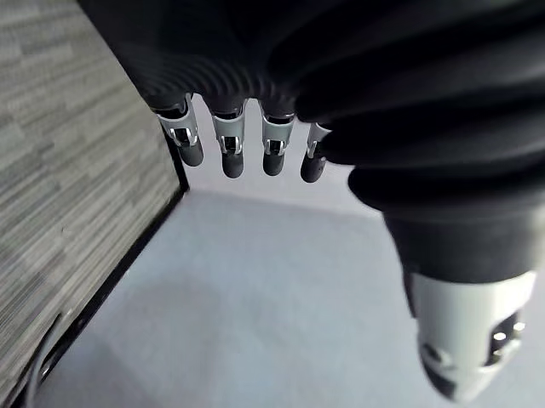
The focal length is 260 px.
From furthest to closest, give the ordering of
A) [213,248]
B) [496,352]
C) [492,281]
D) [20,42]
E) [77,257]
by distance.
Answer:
[213,248], [77,257], [20,42], [496,352], [492,281]

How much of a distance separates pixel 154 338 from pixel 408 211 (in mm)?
909

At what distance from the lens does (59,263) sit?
0.713 metres

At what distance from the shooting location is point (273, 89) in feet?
0.300

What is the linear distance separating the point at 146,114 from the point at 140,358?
838 mm

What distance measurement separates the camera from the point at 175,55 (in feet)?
0.279

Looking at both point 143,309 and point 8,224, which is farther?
point 143,309

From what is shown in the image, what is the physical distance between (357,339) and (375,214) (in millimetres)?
557

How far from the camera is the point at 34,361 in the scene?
666 millimetres

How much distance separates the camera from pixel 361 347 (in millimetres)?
754

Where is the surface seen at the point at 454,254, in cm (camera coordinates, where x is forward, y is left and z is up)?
(7.7, -5.3, -1.3)

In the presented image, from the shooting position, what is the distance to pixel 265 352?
2.454ft

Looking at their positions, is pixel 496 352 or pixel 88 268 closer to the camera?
pixel 496 352

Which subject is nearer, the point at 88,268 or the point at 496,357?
the point at 496,357

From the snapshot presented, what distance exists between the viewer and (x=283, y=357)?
73.8cm

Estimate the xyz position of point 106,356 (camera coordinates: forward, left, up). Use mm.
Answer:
(751, 504, -423)

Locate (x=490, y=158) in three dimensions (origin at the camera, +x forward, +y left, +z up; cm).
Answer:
(5.5, -4.5, 1.1)

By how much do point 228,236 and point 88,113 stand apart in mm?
609

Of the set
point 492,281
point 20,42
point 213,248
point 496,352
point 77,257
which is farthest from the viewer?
point 213,248

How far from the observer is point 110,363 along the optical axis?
738 millimetres

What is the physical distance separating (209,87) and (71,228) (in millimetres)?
863

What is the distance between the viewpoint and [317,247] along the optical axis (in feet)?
3.323

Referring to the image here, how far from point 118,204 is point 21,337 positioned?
43.7 centimetres
